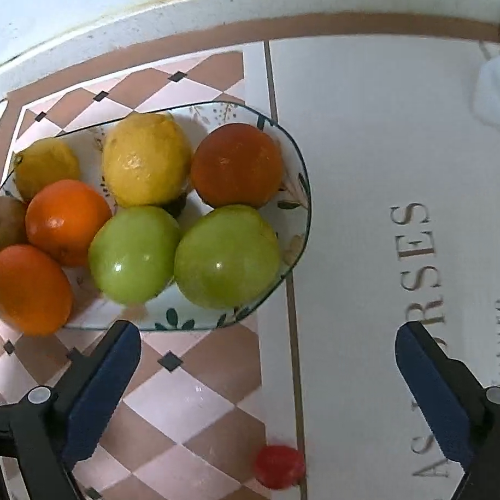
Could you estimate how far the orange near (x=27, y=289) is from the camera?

Approximately 16.0 centimetres.

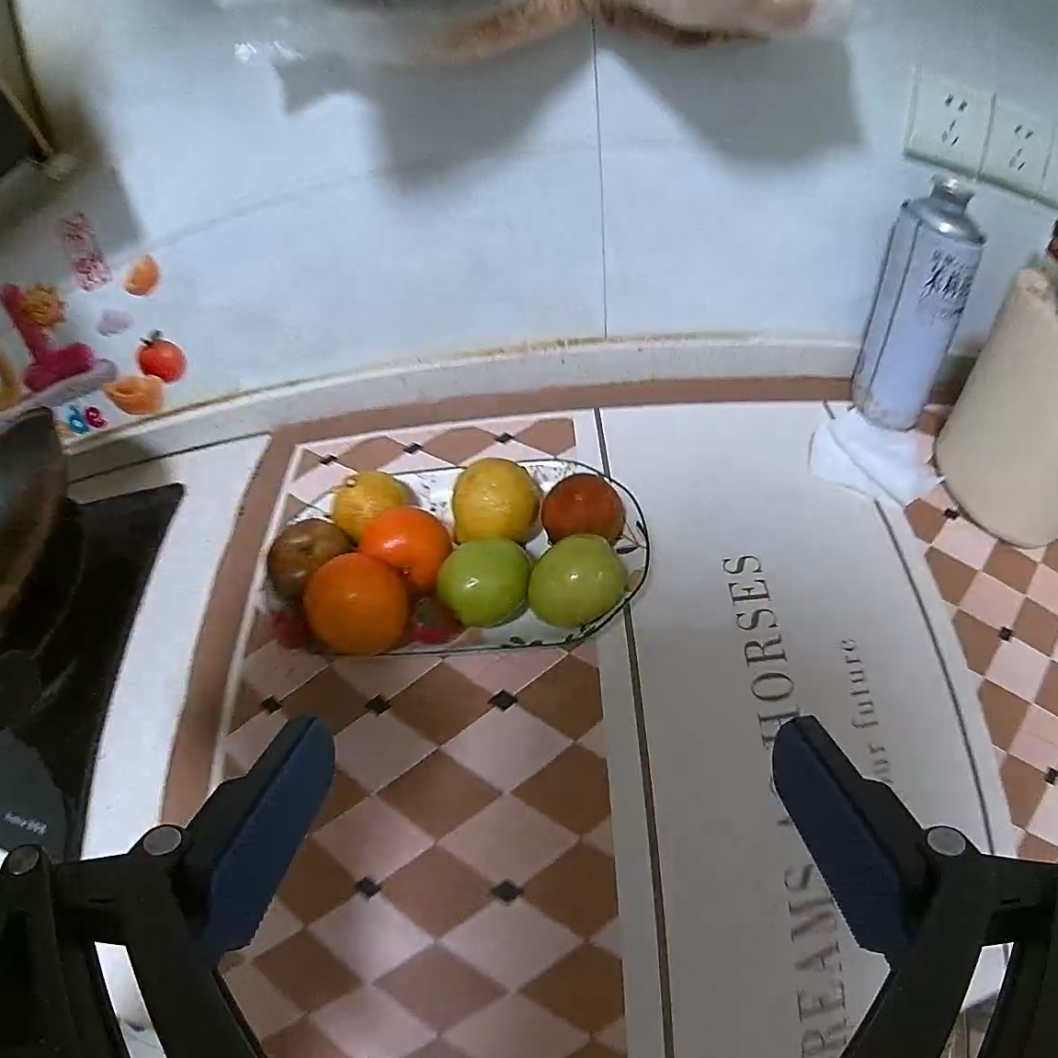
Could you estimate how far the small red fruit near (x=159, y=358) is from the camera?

Approximately 45.6 centimetres.

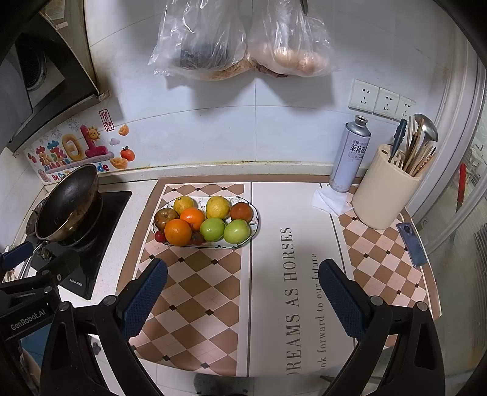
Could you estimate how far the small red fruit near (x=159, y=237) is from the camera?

Approximately 41.6 centimetres.

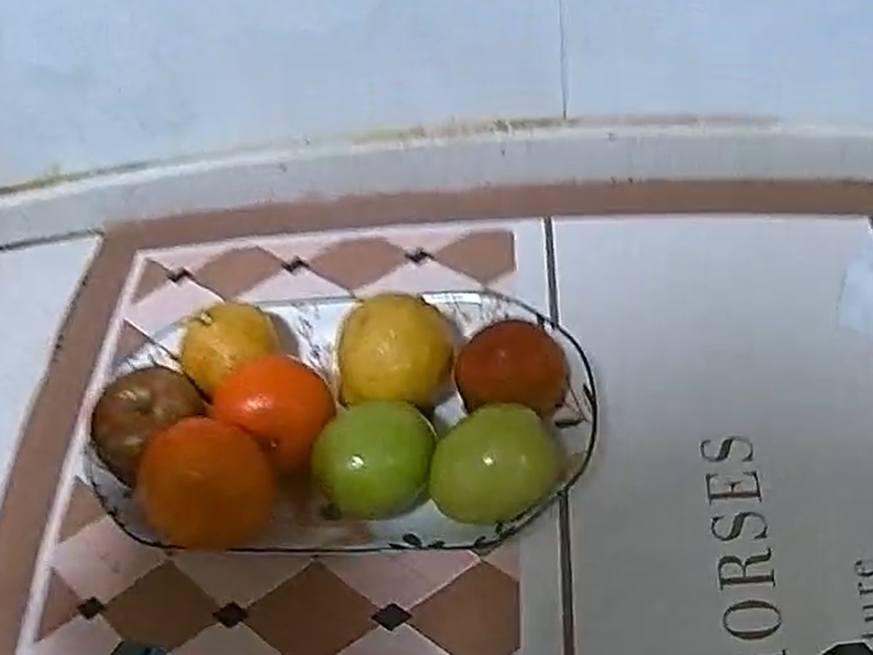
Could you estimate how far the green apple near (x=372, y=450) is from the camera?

Approximately 37.9 centimetres.

